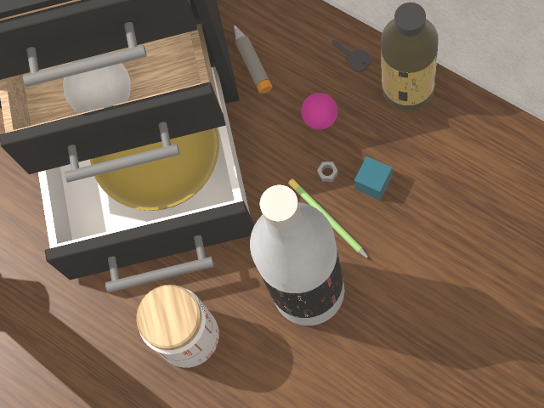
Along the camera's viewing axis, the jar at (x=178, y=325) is 1005 millimeters out.
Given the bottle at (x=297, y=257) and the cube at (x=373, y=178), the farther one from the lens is the cube.
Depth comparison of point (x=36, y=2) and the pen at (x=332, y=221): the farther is the pen at (x=332, y=221).
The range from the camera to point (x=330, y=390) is 1078 millimeters.
